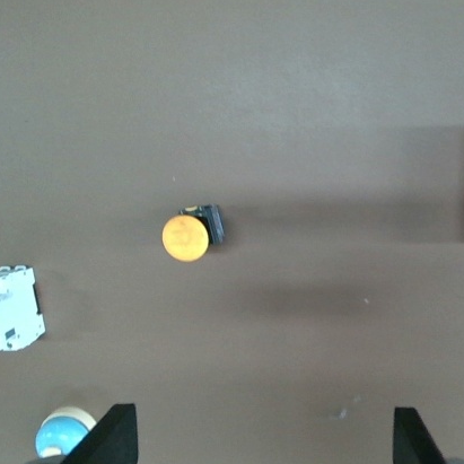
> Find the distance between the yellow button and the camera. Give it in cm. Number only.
36.0
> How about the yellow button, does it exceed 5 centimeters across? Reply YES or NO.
NO
